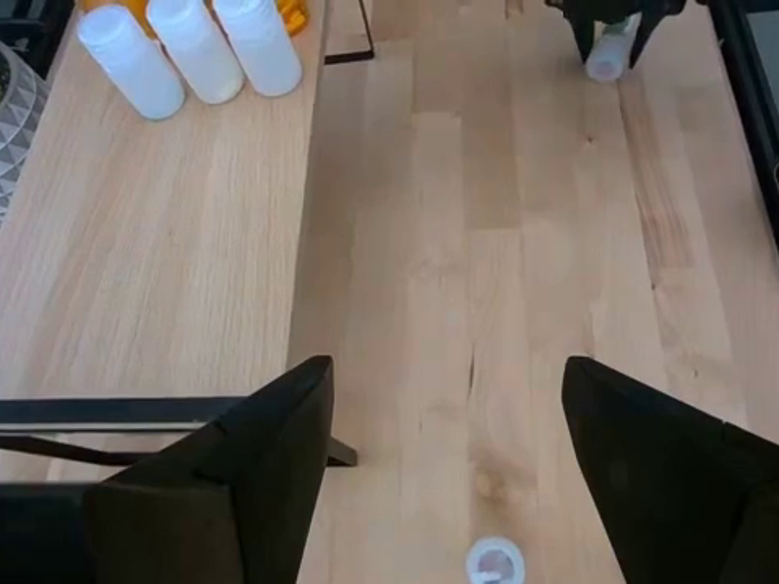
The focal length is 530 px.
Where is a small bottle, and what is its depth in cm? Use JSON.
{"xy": [184, 23], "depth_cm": 28.2}
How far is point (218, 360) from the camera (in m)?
0.256
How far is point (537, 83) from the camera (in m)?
0.490
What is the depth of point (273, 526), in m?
0.073
